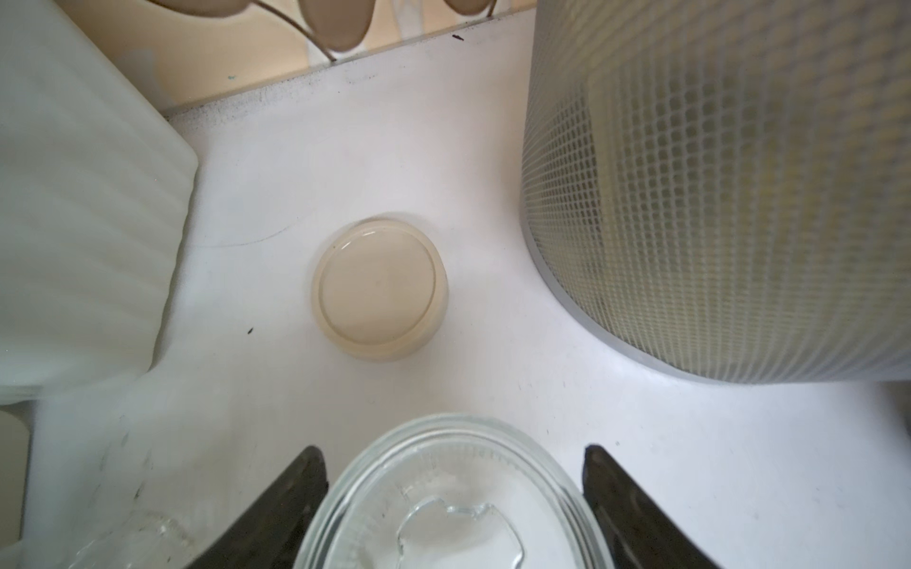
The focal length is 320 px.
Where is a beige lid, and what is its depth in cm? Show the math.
Position in the image: (381, 291)
Edges: (337, 344), (426, 236)
Apparent size = sqrt((426 - 337)^2 + (344 - 236)^2) = 140 px
Physical size: about 8.3 cm
Distance = focal length * physical size / apparent size = 320 * 8.3 / 140 = 19.0 cm
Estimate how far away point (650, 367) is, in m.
0.175
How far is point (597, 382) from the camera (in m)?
0.177
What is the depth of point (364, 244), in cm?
21.4
